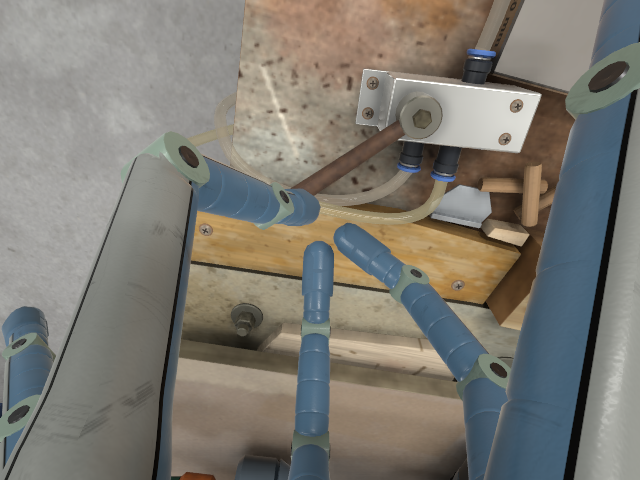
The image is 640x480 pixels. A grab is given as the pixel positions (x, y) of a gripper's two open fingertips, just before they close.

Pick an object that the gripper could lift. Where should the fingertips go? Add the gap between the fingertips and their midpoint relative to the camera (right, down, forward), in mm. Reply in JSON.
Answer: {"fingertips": [[491, 204], [541, 188]], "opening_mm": 34, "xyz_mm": [138, -30, 257]}

